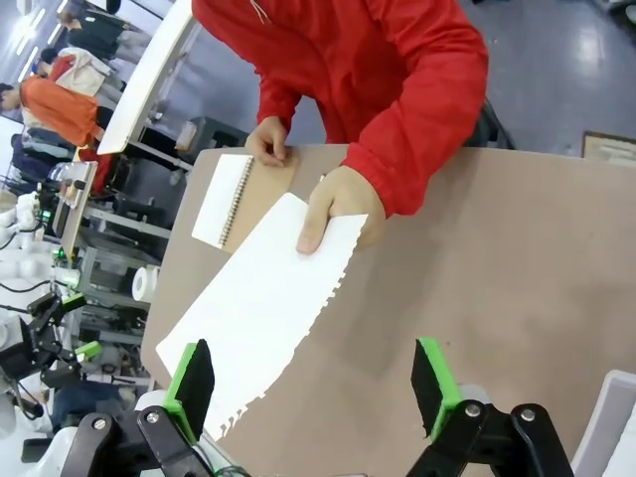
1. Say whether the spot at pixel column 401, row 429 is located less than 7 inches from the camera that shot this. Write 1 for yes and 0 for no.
0
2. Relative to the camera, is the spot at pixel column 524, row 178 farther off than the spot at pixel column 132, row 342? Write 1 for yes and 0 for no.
0
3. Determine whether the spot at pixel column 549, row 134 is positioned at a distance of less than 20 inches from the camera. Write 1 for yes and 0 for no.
0
